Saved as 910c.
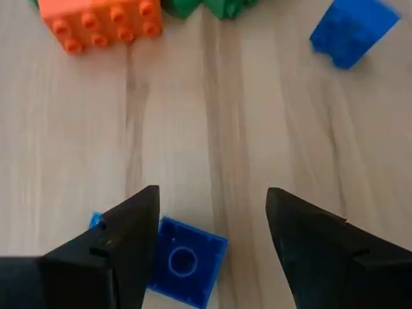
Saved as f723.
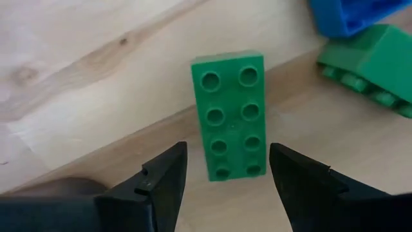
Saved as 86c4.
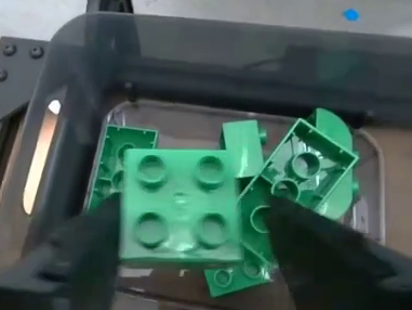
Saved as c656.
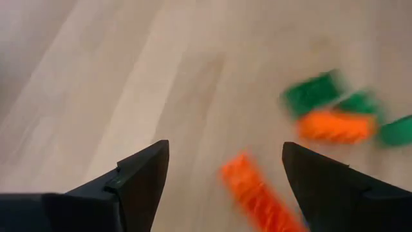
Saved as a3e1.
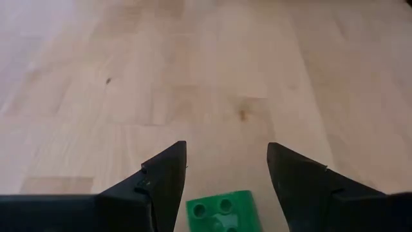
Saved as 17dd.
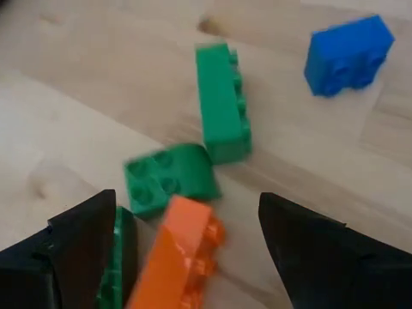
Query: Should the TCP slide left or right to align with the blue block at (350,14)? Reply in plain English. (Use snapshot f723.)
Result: The blue block at (350,14) is positioned to the gripper's right.
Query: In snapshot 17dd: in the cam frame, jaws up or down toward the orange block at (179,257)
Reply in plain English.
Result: In the gripper's camera frame, the direction toward the orange block at (179,257) is down.
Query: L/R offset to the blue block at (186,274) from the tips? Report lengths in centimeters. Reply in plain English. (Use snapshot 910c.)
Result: For the fingers to line up with the blue block at (186,274), the hand should shift 1.1 cm left.
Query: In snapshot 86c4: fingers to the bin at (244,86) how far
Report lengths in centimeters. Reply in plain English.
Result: From the fingertips, the distance to the bin at (244,86) comes to 11.6 cm.
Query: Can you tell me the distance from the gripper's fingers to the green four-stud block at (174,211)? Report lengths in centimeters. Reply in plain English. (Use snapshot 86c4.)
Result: The green four-stud block at (174,211) is located 1.0 cm from the end effector's fingertips.
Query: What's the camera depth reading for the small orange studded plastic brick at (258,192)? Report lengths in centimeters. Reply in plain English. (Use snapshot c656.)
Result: From where the picture was taken, the small orange studded plastic brick at (258,192) is about 18.8 cm away.
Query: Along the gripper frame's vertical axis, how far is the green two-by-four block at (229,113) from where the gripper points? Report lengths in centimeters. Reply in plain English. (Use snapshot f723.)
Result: In the gripper frame, the vertical correction needed to align with the green two-by-four block at (229,113) is 2.4 cm up.
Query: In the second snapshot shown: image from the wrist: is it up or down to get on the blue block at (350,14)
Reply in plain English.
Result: To be aimed dead at the blue block at (350,14), I should move in my camera view up.
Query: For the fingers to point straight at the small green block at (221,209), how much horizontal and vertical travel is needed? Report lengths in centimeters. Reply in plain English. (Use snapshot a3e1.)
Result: To center the small green block at (221,209) on the tool axis, the gripper moves 0.2 cm left and 3.8 cm down.
